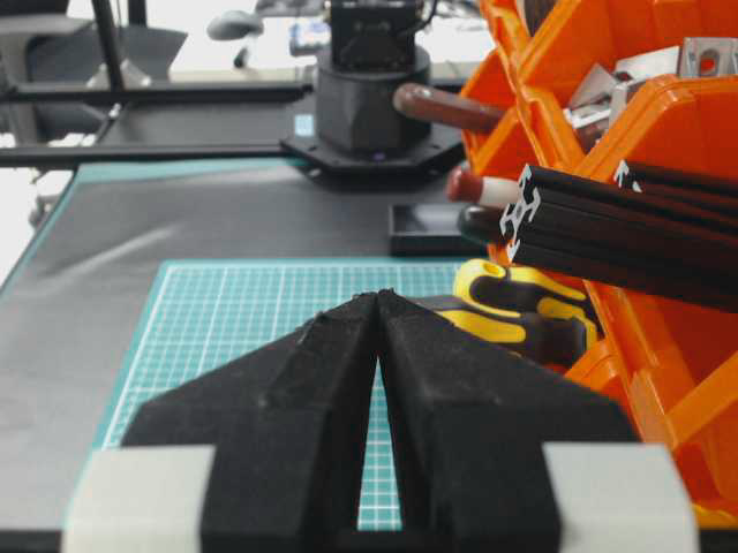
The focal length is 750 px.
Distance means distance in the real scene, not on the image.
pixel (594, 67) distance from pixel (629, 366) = 16.2cm
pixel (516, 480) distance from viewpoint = 7.7cm
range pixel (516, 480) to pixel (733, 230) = 14.6cm
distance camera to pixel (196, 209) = 67.9cm
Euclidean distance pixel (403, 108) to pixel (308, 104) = 36.0cm
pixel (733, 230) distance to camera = 19.4cm
